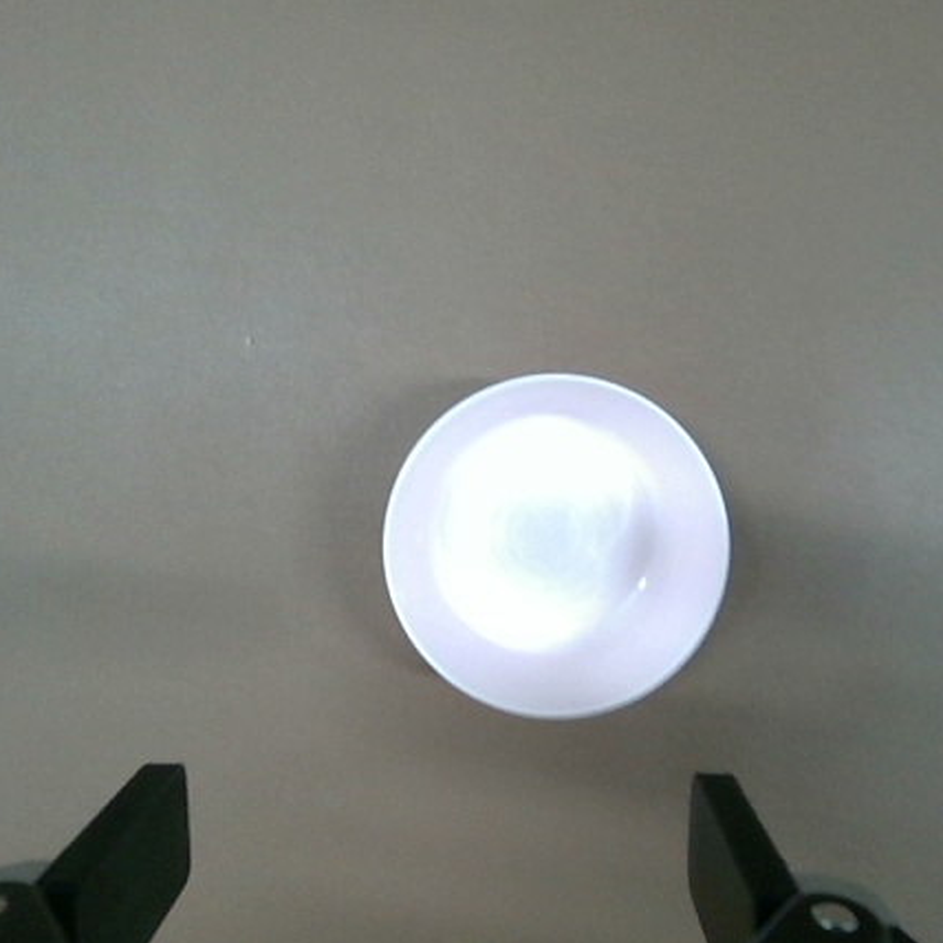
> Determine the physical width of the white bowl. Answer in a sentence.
In reality, the white bowl is 12.1 cm wide.
